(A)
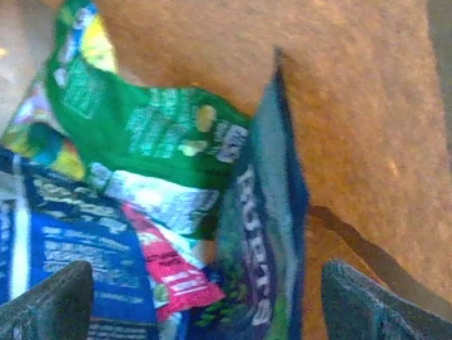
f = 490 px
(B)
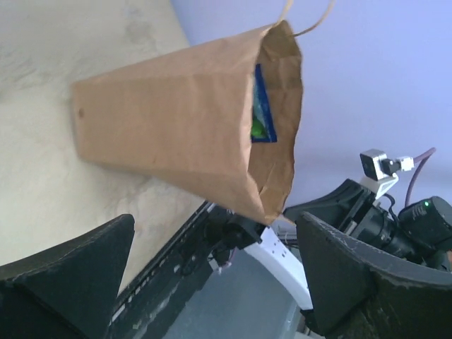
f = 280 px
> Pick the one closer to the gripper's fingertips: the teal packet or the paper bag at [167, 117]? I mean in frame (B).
the paper bag
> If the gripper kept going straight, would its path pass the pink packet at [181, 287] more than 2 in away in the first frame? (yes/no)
yes
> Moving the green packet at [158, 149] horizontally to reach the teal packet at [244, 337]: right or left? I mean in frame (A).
right
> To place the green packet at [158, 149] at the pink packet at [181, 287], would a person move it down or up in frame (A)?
down
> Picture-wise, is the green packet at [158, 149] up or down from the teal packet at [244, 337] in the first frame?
up
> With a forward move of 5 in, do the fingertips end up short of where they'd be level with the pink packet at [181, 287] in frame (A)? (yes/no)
no
